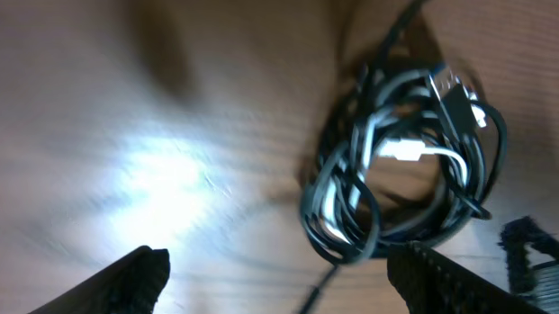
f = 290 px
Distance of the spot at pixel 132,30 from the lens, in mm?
About 128 mm
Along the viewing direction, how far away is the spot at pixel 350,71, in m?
About 0.160 m
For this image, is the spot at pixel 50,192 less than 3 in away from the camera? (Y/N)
N
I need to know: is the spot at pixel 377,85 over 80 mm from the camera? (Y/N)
Y
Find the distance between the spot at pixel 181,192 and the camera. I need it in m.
About 0.165 m
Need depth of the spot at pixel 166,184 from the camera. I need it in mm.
About 161 mm
